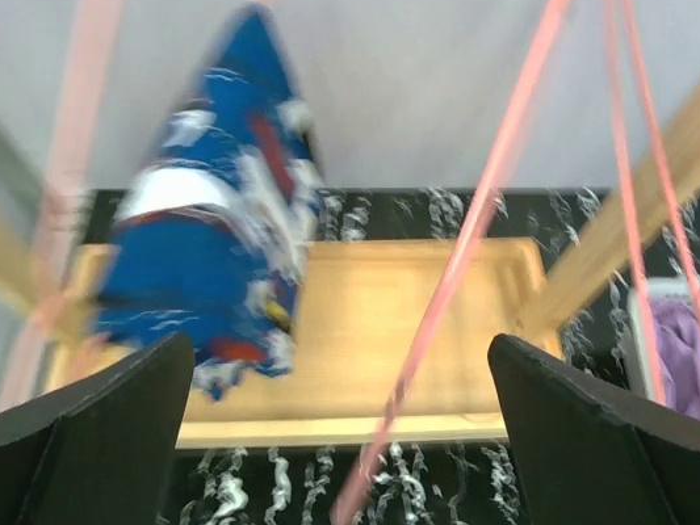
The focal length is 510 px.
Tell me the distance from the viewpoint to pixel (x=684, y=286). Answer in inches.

approx. 22.1 inches

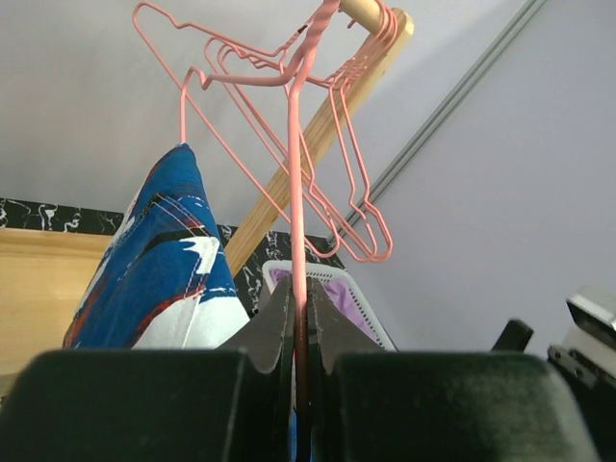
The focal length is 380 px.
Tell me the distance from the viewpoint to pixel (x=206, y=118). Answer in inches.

approx. 27.5 inches

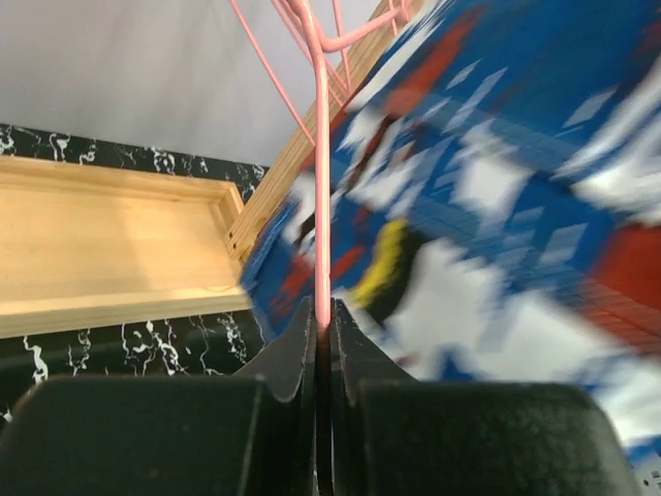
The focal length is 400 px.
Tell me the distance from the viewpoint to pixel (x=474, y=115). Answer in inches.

approx. 6.0 inches

